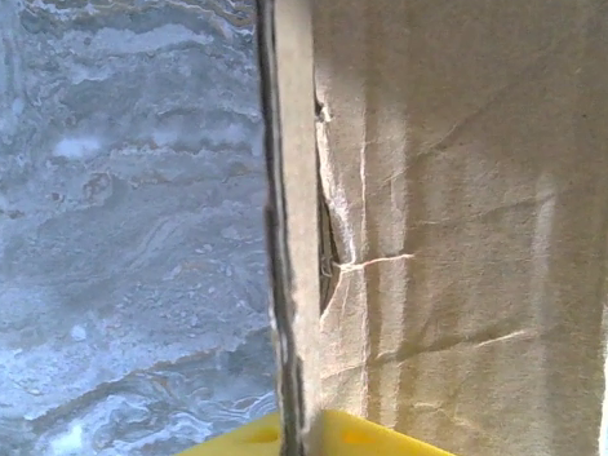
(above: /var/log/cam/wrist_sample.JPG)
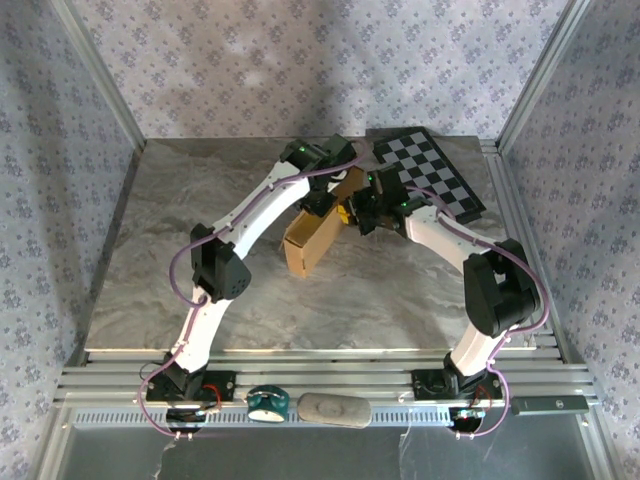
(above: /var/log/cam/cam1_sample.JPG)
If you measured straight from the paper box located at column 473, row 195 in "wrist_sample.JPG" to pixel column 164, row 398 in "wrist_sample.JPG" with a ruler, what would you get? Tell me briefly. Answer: About 0.215m, straight-line.
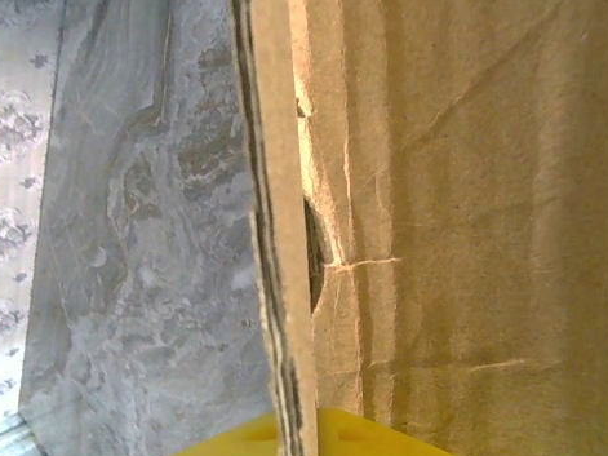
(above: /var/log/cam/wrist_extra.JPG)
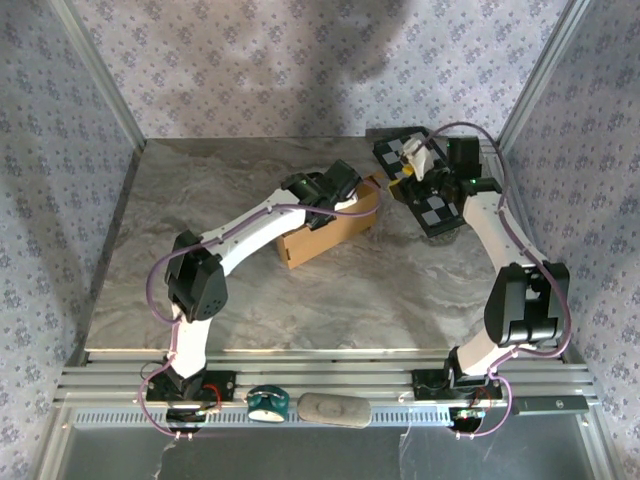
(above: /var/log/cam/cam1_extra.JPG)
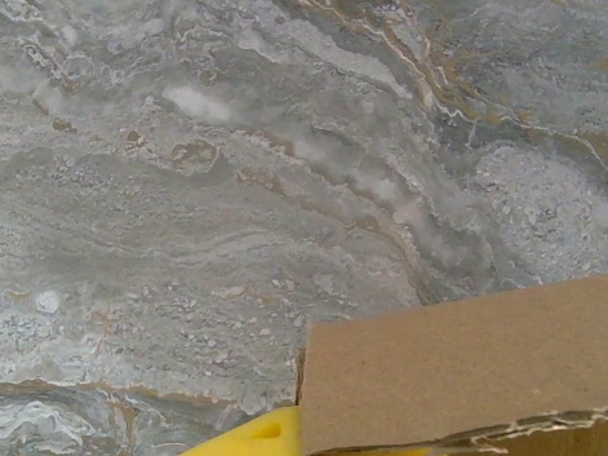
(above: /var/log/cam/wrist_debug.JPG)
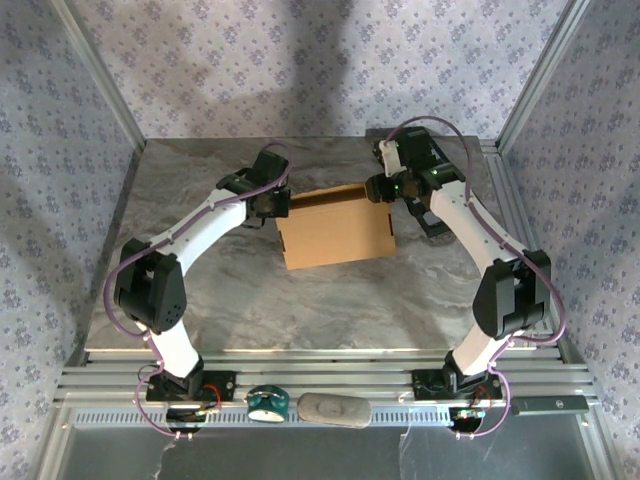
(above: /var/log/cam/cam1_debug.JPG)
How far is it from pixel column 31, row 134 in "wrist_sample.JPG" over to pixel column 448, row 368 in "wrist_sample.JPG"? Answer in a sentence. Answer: That's roughly 0.262m.
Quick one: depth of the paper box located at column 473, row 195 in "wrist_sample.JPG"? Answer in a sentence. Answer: The depth is 0.211m.
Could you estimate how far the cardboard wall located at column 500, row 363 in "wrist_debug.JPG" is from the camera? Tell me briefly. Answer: Looks like 0.080m.
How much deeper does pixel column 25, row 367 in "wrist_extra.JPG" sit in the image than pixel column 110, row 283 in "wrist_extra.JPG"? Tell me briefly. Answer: Roughly 0.160m.
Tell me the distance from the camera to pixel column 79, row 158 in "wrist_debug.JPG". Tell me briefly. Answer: Around 0.237m.
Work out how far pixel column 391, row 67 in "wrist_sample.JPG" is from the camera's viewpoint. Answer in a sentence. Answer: Its depth is about 0.203m.
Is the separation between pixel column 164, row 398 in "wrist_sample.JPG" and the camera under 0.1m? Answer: no
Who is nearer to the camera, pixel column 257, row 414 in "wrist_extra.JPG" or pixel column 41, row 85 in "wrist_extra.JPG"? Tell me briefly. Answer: Should be pixel column 257, row 414 in "wrist_extra.JPG".
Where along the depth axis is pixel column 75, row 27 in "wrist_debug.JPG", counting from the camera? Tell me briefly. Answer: Somewhere near 0.245m.
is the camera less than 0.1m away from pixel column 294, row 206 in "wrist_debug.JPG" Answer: no
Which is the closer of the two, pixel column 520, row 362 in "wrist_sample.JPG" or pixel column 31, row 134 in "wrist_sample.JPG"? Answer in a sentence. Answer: Pixel column 520, row 362 in "wrist_sample.JPG" is closer.
